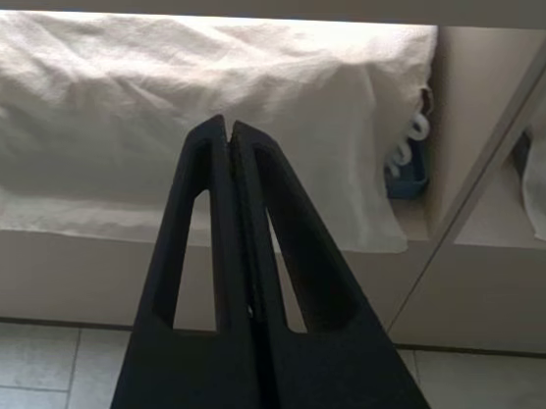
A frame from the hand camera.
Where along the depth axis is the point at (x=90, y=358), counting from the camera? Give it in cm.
approximately 120.7 cm
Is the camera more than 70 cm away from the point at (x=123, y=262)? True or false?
true
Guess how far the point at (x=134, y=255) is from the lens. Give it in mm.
approximately 985 mm
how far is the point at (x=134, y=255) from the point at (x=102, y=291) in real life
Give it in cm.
approximately 15.8 cm
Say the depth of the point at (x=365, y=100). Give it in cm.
approximately 85.7 cm
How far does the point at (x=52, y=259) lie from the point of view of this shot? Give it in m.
approximately 1.001 m
